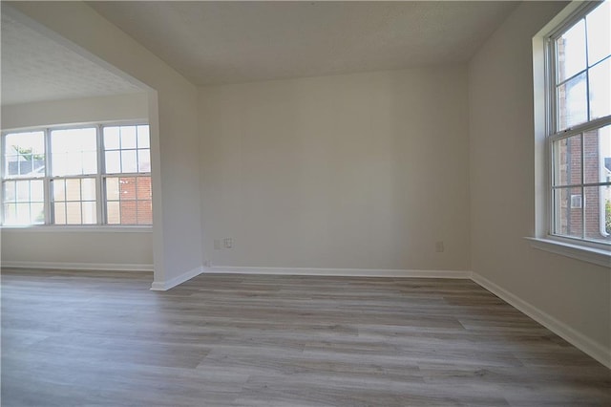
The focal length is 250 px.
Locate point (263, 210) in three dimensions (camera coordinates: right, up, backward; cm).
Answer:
(-59, -10, -357)

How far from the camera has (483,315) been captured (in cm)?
216

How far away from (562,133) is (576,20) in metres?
0.77

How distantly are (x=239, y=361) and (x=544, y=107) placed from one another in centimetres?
299

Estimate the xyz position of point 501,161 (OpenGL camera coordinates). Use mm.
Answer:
(1956, 414, -2486)

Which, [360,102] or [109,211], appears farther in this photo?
[109,211]

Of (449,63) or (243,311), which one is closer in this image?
(243,311)

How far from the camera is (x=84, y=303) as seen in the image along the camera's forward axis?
8.52 feet

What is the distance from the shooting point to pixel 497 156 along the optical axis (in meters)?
2.55

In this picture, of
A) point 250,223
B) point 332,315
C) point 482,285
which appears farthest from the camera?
point 250,223

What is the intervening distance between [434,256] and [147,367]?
317cm

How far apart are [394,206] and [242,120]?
242 centimetres

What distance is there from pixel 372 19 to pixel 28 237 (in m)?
5.99

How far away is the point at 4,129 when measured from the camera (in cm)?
419

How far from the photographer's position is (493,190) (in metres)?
2.65

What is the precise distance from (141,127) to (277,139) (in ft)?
7.31

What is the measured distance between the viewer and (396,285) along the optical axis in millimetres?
2973

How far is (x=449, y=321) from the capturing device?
2.07 meters

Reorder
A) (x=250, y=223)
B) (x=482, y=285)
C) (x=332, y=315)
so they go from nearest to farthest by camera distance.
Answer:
(x=332, y=315)
(x=482, y=285)
(x=250, y=223)

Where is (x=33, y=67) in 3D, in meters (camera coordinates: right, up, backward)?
(-3.30, 1.65, -3.03)

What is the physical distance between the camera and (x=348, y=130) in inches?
132

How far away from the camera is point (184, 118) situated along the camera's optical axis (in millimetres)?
3387

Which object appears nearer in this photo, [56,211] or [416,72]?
[416,72]
